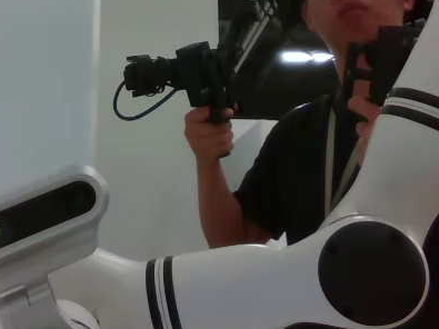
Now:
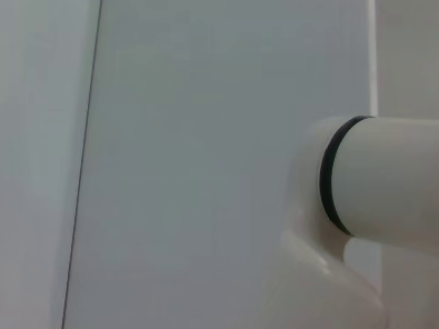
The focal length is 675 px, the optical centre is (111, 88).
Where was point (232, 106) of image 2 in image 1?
out of view
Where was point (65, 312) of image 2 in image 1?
out of view
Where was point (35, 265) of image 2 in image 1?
out of view
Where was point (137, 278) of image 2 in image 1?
out of view
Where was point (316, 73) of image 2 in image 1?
[40, 46]
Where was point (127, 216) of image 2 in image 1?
out of view
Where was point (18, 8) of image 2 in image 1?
out of view
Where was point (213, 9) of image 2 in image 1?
out of view
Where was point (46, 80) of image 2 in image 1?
out of view
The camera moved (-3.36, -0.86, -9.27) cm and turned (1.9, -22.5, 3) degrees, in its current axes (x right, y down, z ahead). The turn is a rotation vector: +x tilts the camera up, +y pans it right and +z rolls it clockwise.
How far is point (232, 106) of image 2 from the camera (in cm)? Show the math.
In image 1: out of view, so can't triangulate
Depth ≈ 89.3 cm
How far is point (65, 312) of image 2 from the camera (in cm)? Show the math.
In image 1: out of view, so can't triangulate
Depth ≈ 89.5 cm
